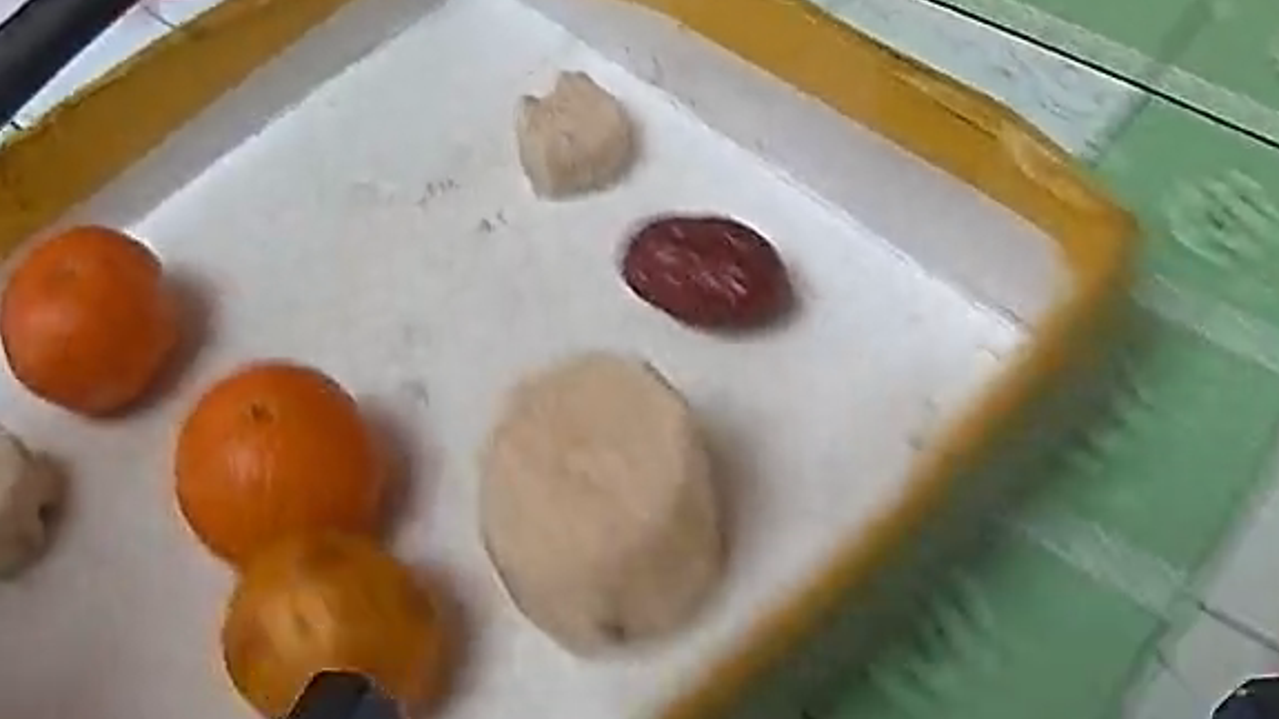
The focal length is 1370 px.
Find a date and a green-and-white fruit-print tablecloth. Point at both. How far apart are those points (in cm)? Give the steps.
Date: pixel (709, 271), depth: about 22.9 cm
Green-and-white fruit-print tablecloth: pixel (1246, 271), depth: about 23.3 cm
Offset across the image: about 9.4 cm
Depth offset = 23.3 - 22.9 = 0.4 cm
Distance = sqrt(offset across the image^2 + depth offset^2) = sqrt(9.4^2 + 0.4^2) = 9.4 cm
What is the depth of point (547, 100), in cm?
25.6
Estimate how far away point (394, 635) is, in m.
0.18
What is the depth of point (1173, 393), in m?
0.22
